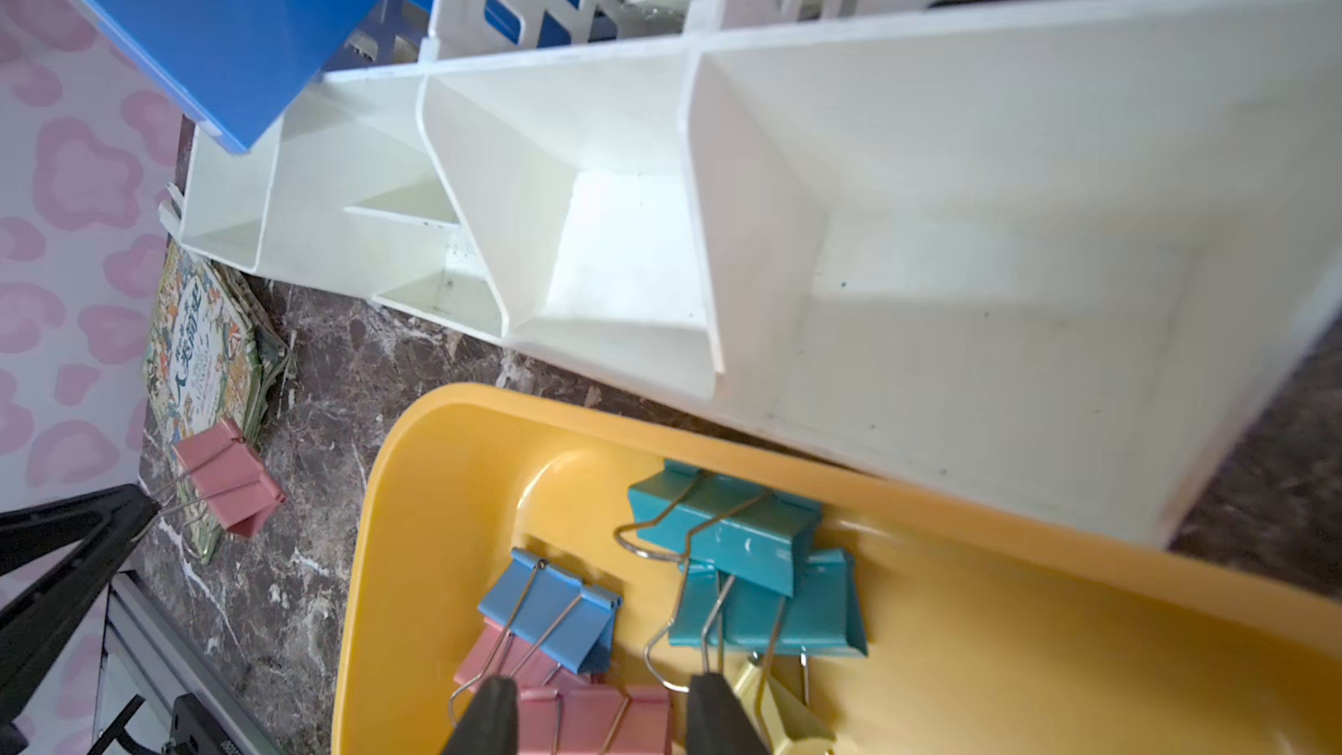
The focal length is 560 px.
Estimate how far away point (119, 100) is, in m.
0.51
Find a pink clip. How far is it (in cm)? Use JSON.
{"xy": [586, 705], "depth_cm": 18.3}
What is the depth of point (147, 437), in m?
0.53
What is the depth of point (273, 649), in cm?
35.6
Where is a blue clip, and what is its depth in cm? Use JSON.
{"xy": [559, 612], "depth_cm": 19.9}
